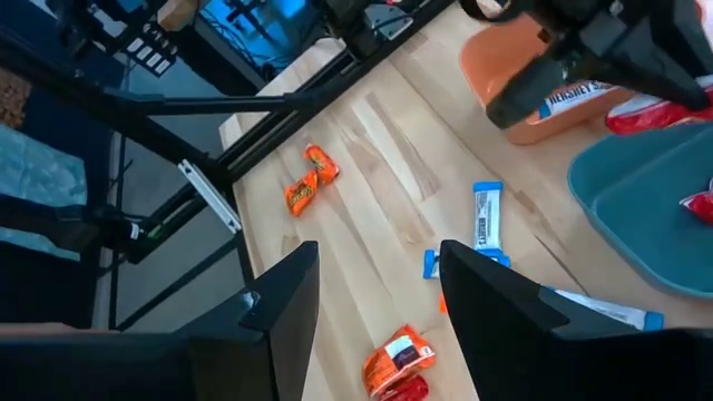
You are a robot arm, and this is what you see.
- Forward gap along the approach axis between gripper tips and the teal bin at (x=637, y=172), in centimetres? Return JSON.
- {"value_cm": 24.7}
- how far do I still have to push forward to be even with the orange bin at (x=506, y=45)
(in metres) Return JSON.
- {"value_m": 0.397}
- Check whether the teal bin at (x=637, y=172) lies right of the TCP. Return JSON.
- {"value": true}
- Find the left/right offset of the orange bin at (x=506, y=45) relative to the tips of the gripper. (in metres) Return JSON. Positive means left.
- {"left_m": -0.180}
